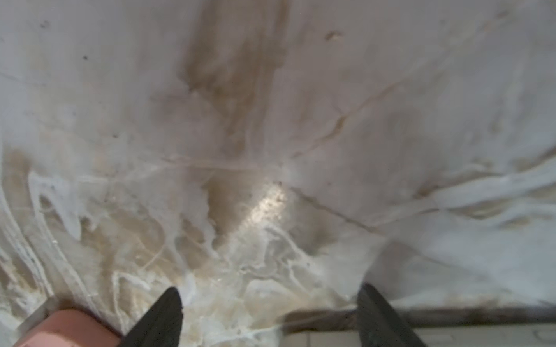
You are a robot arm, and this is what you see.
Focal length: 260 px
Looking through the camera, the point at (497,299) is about 0.09 m away.
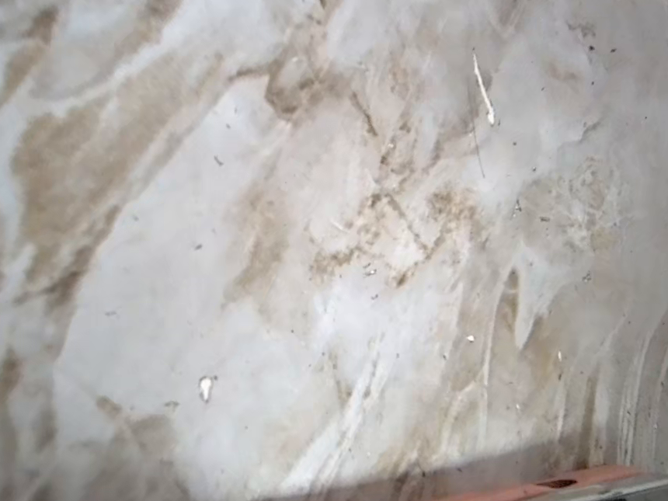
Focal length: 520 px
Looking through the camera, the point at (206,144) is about 0.10 m away.
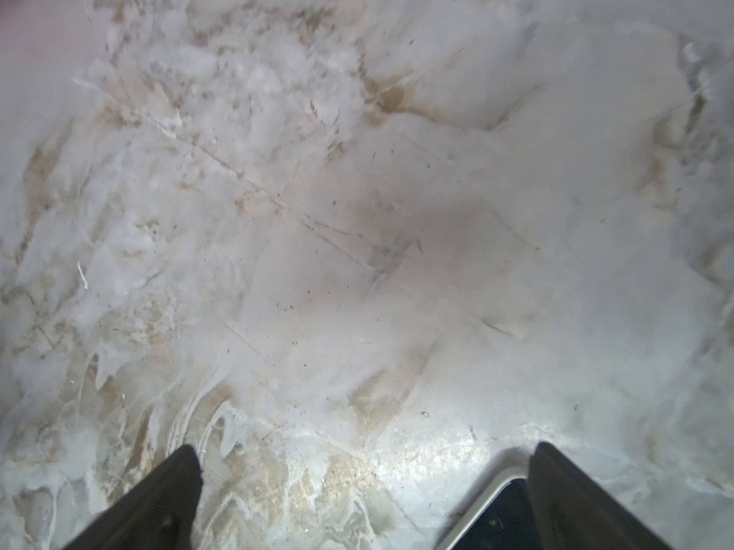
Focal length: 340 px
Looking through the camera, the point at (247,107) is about 0.19 m away.
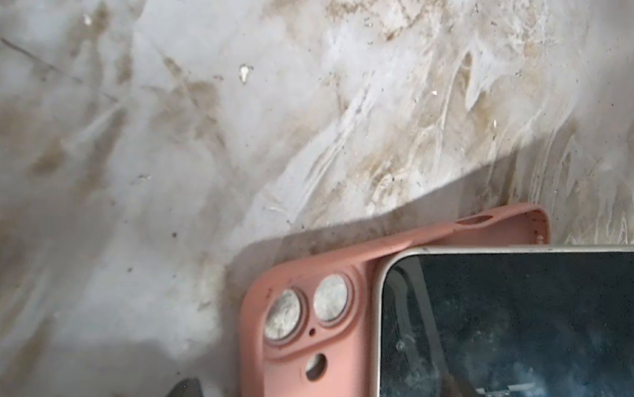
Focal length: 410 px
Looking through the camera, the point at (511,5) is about 0.17 m away.
